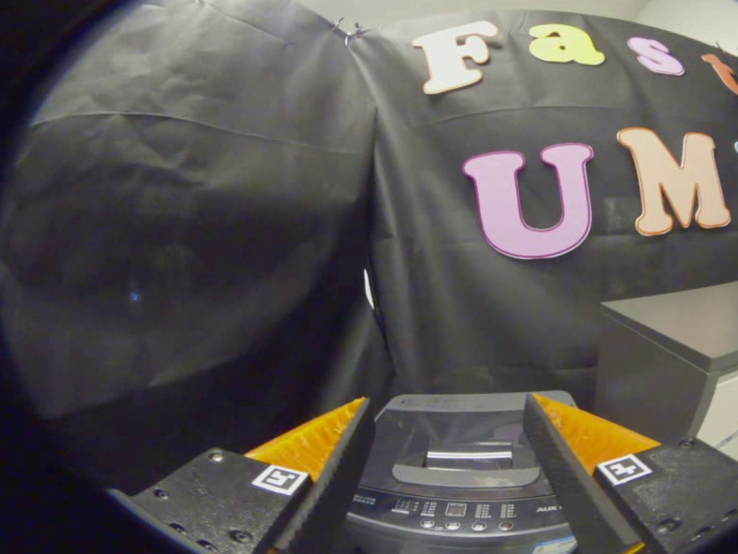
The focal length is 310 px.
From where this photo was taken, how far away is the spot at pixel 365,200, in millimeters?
429 mm

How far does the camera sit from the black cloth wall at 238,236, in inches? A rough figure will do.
13 in

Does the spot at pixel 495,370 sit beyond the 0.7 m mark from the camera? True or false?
false

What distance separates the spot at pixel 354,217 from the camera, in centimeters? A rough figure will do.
42 cm

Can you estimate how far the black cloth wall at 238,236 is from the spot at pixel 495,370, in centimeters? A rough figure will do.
38 cm

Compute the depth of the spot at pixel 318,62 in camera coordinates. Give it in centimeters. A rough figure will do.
37 cm

